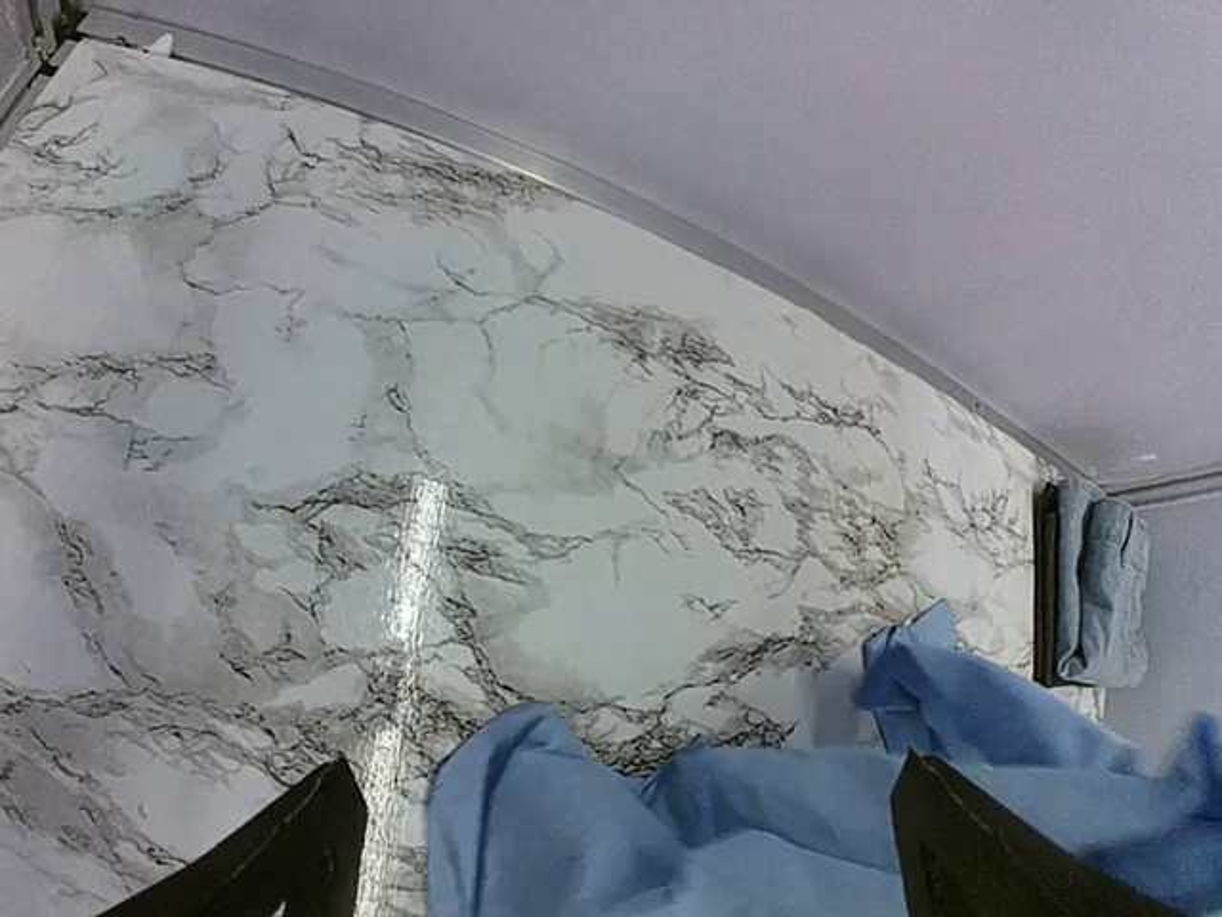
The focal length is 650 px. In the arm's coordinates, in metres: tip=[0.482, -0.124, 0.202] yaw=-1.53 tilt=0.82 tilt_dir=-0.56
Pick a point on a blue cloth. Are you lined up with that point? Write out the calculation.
Blue cloth: at (541, 831)
Going straight down, the gripper lands at: (401, 682)
Error right in the image ≈ 0.048 m
Error up in the image ≈ -0.060 m
Image right, in the arm's axes = (cos(yaw), sin(yaw)) = (cos(-1.53), sin(-1.53)) = (0.041, -0.999)
Image up, in the arm's axes = (-sin(yaw), cos(yaw)) = (0.999, 0.041)
Move = error right * image right + error up * image up = 0.048 * (0.041, -0.999) + (-0.060) * (0.999, 0.041) = (-0.058, -0.050) m
Target = tip + move = (0.482, -0.124) + (-0.058, -0.050) = (0.424, -0.174) m
Length of the move = sqrt((-0.058)^2 + (-0.050)^2) = 0.077 m
Lined up (within 0.02 m)? 0.077 >= 0.02, so no
